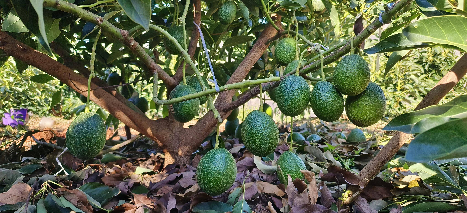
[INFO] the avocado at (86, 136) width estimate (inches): 3.3
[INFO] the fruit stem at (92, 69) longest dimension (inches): 6.6
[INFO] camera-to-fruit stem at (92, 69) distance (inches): 25.8
